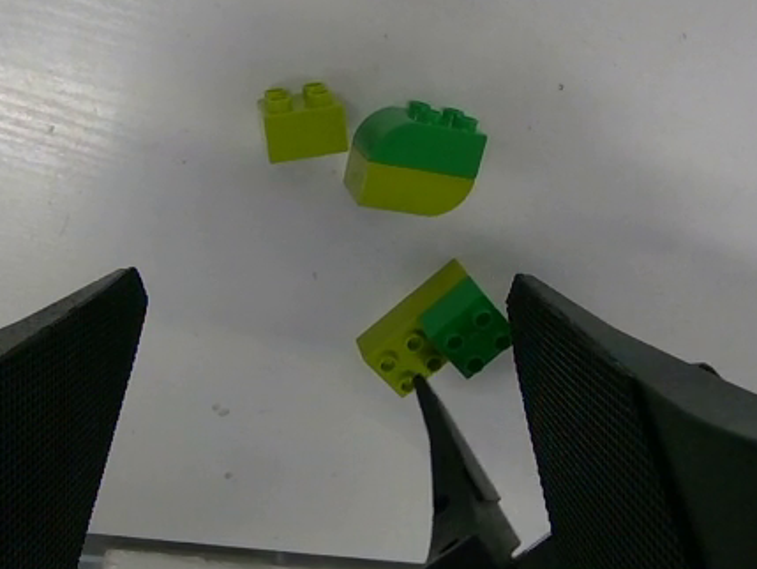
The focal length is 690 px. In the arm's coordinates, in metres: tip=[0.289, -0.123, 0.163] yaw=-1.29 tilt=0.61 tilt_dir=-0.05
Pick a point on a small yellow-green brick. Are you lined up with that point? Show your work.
Small yellow-green brick: pixel (302, 122)
Spot straight below the gripper: (266, 148)
Error right in the picture: about 0.014 m
Error up in the picture: about 0.009 m
Picture right, in the arm's axes = (cos(yaw), sin(yaw)) = (cos(-1.29), sin(-1.29)) = (0.277, -0.961)
Picture up, in the arm's axes = (-sin(yaw), cos(yaw)) = (0.961, 0.277)
Move = error right * picture right + error up * picture up = 0.014 * (0.277, -0.961) + 0.009 * (0.961, 0.277) = (0.013, -0.011) m
Target = tip + move = (0.289, -0.123) + (0.013, -0.011) = (0.302, -0.134) m
Distance to move = sqrt(0.013^2 + (-0.011)^2) = 0.017 m
Lined up (within 0.02 m)? 0.017 < 0.02, so yes
